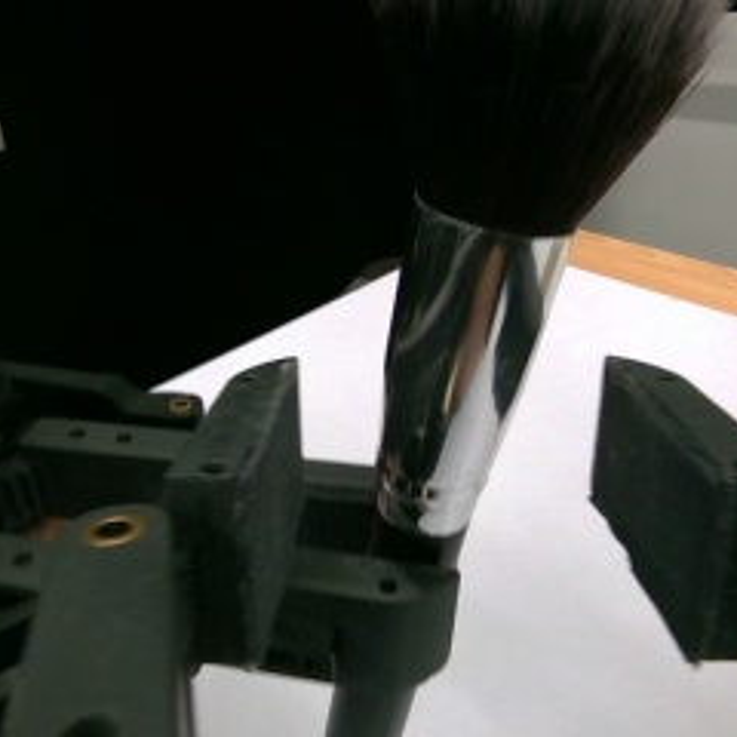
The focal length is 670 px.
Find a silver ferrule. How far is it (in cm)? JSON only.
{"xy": [480, 274], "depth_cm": 8.1}
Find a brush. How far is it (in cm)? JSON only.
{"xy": [542, 84], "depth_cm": 5.4}
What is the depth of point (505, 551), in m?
0.299
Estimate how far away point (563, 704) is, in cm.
23.6
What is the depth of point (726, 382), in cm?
37.3
